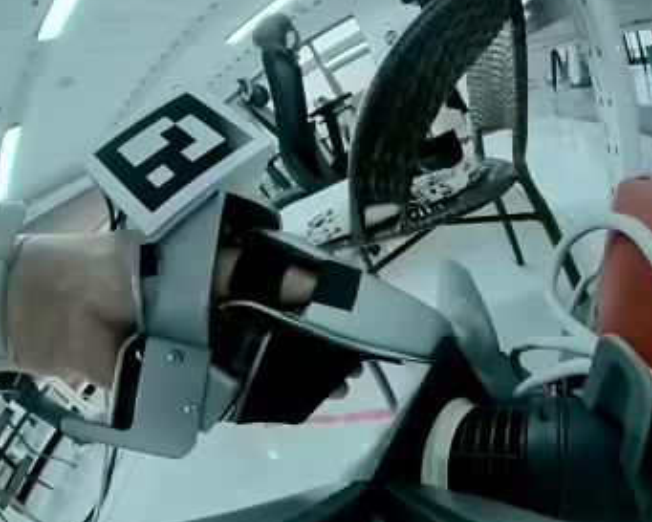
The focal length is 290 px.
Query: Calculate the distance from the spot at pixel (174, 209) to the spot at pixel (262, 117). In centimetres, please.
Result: 159.8 centimetres
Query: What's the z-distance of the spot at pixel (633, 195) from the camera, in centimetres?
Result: 9.3 centimetres
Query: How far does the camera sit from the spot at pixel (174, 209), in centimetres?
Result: 10.2 centimetres
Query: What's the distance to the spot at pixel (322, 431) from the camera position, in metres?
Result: 0.616 metres
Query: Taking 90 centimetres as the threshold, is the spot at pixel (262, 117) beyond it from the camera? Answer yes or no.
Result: yes
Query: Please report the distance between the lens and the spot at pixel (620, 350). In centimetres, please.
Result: 4.7 centimetres
